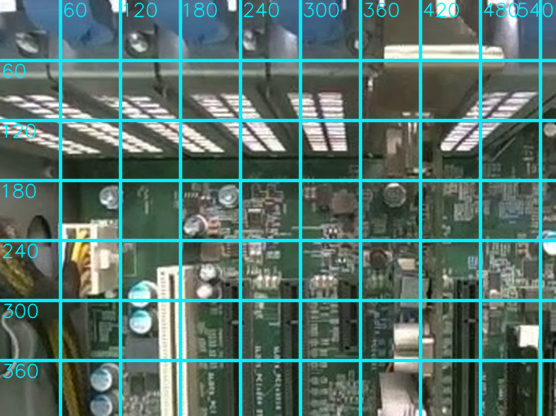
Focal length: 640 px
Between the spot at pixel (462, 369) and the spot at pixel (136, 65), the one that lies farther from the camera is the spot at pixel (462, 369).
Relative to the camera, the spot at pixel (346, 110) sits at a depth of 15 cm.
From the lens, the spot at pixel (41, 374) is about 22 cm away.
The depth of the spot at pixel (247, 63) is 12 cm.
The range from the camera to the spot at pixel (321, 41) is 12 cm.
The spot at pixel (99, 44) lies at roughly 13 cm from the camera.
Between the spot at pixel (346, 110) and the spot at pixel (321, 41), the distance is 4 cm.
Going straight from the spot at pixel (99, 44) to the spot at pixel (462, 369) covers 16 cm.
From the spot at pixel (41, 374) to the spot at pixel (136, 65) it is 13 cm.
